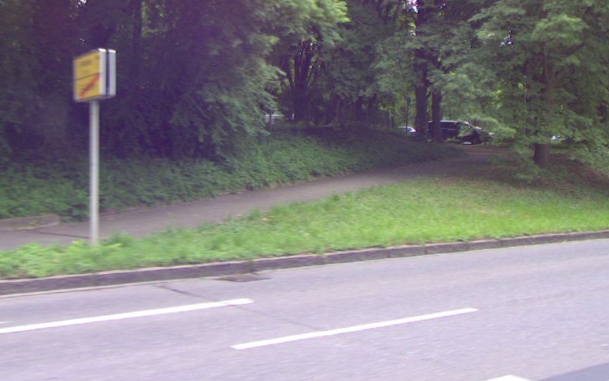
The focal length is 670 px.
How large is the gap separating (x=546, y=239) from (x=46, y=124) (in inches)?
414

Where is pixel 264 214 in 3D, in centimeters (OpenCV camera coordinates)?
(-76, 42, 1274)

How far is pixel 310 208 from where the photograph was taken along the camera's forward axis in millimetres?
13739

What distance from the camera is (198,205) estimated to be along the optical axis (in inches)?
564

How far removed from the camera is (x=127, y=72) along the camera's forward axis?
16.9 m

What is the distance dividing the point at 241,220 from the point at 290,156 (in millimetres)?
9361

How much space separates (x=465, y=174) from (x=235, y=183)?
6.67 meters

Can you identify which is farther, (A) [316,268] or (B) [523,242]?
(B) [523,242]

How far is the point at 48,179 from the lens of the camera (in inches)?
540

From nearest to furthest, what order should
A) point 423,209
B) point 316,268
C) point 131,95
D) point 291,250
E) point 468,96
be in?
1. point 316,268
2. point 291,250
3. point 423,209
4. point 131,95
5. point 468,96

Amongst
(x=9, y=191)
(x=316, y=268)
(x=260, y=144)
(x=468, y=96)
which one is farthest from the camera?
(x=260, y=144)

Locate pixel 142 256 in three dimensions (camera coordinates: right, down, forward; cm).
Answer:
(-210, 84, 858)

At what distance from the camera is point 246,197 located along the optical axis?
50.6 feet

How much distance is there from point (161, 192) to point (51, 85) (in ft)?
11.6

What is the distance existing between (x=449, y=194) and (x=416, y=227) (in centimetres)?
569

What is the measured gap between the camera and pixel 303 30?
20.0 meters

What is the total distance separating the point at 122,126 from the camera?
1687cm

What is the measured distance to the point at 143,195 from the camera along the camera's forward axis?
15.0 meters

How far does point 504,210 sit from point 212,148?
814 centimetres

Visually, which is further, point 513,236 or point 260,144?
point 260,144

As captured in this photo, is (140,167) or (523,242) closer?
(523,242)

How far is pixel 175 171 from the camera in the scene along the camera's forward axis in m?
16.4

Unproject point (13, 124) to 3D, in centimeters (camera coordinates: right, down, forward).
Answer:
(-743, -159, 1620)
